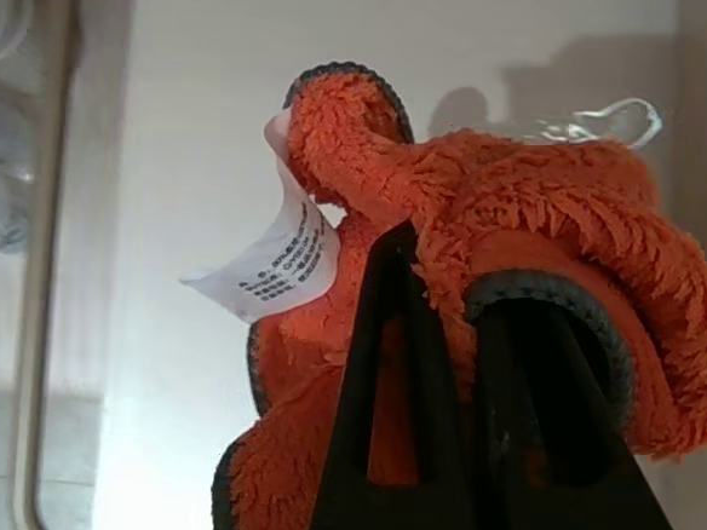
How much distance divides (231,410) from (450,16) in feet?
0.58

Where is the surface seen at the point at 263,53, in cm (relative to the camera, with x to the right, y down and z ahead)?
(-3.6, -8.4, 31.6)

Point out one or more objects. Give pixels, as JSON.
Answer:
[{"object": "towel", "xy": [545, 211]}]

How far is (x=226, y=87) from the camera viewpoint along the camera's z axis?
316 millimetres

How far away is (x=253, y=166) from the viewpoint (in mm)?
312

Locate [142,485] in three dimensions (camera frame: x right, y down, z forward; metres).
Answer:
(-0.081, 0.085, 0.303)

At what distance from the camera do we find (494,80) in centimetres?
30.4

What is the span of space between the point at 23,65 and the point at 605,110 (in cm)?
59.6

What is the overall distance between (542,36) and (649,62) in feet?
0.14

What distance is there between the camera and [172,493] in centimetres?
30.2

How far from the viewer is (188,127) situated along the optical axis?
0.32 m

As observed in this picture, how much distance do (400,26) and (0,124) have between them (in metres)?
0.52

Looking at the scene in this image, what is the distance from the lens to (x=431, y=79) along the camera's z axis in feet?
1.01

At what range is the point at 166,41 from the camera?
1.050ft

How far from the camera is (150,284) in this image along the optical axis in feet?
1.02
